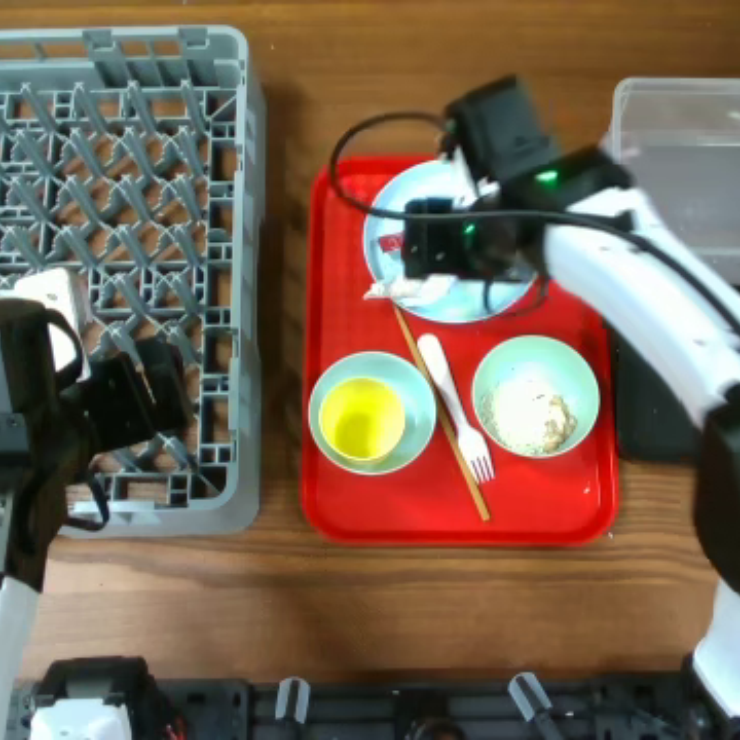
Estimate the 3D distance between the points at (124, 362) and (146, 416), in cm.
4.0
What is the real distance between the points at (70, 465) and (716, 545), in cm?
38.5
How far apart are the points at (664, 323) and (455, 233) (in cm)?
28.5
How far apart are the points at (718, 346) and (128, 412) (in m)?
0.388
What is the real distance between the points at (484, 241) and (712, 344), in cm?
27.4
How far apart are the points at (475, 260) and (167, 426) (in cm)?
27.8
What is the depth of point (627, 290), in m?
0.544
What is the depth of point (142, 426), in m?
0.652
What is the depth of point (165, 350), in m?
0.662
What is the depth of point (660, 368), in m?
0.545
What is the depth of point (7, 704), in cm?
47.9
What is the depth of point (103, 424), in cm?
63.4
